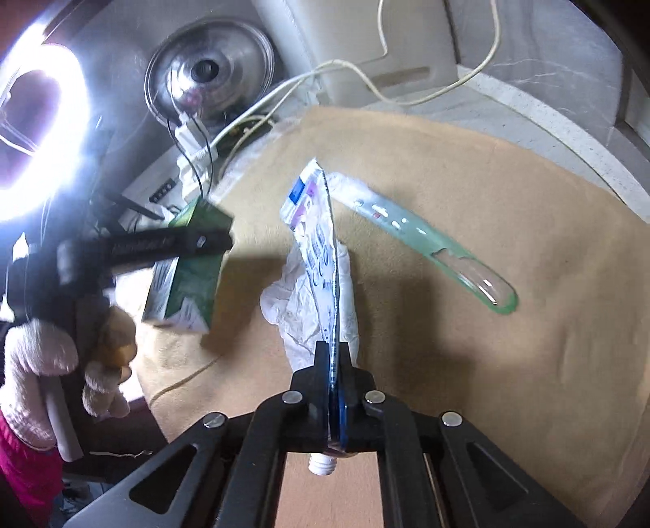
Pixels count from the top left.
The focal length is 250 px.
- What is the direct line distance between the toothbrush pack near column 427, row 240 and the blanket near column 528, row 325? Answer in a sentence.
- The real-world distance between the toothbrush pack near column 427, row 240 and the blanket near column 528, row 325 is approximately 0.104 m.
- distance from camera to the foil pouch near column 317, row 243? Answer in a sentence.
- The foil pouch near column 317, row 243 appears at a camera distance of 0.130 m.
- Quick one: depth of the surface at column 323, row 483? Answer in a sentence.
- From the viewpoint of this photo, the surface at column 323, row 483 is 0.119 m away.
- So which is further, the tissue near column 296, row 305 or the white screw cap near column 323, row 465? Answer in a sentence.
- Of the tissue near column 296, row 305 and the white screw cap near column 323, row 465, the more distant from the viewpoint is the tissue.
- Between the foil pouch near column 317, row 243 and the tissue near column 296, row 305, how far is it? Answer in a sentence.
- In the real scene, the tissue near column 296, row 305 and the foil pouch near column 317, row 243 are separated by 0.071 m, point to point.
